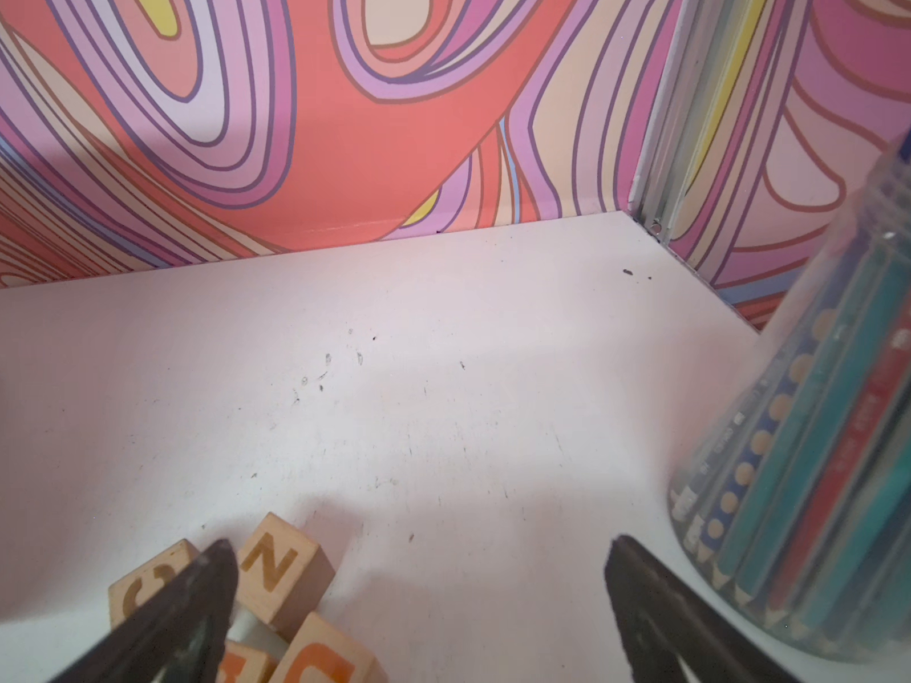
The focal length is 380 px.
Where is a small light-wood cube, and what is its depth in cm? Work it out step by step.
Position in the image: (286, 572)
Edge pixels: (242, 547), (317, 603)
Apparent span = √((317 − 242)² + (603 − 547)²) = 94 px
Actual span ≈ 3.9 cm
Distance = focal length × actual span ÷ apparent span = 380 × 3.9 ÷ 94 = 15.8 cm
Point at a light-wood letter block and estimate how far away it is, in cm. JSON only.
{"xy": [145, 579], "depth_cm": 15.7}
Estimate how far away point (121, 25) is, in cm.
31.0
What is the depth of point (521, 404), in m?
0.241
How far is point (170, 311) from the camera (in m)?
0.339
